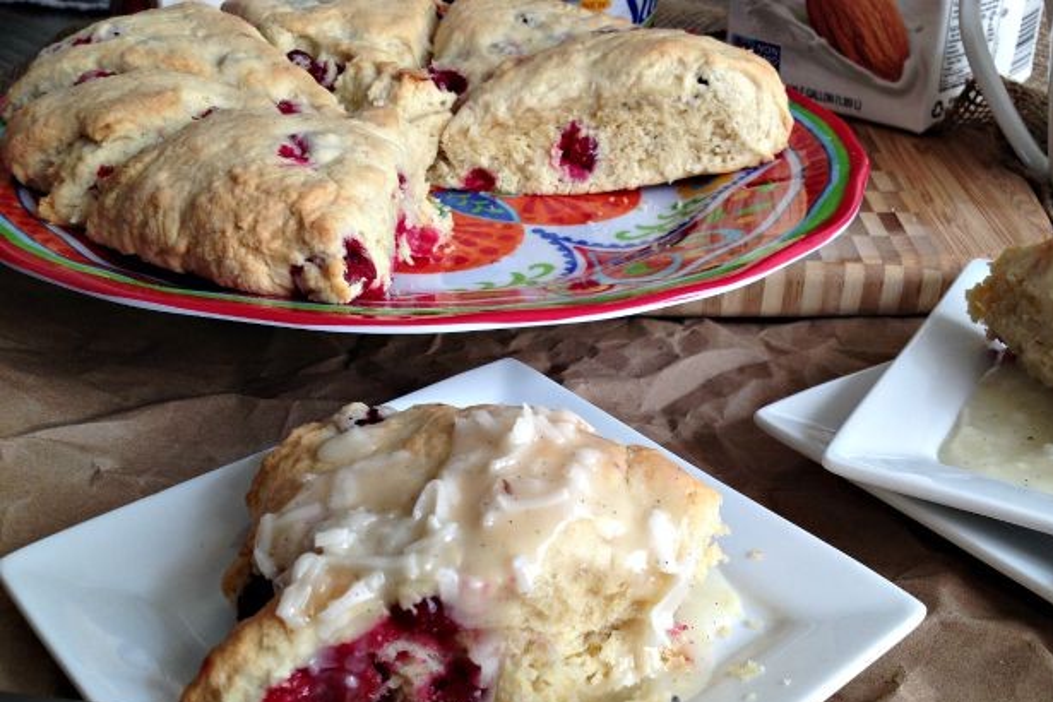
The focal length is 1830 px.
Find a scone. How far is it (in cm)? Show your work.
Pixel: (469, 594)
Opposite edges: (243, 553), (670, 636)
Apparent size = √((670 - 243)² + (636 - 553)²) = 435 px
Physical size ≈ 8.0 cm
Depth = focal length · physical size / apparent size = 1830 · 8.0 / 435 = 33.7 cm
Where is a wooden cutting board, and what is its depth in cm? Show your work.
Pixel: (903, 232)
Opposite edges: (656, 314), (1016, 173)
Apparent size = √((1016 - 656)² + (314 - 173)²) = 387 px
Physical size ≈ 12.0 cm
Depth = focal length · physical size / apparent size = 1830 · 12.0 / 387 = 56.7 cm
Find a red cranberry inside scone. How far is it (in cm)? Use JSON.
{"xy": [382, 675], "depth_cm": 33.9}
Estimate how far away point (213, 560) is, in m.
0.373
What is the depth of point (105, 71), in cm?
55.4
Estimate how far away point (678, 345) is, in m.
0.511
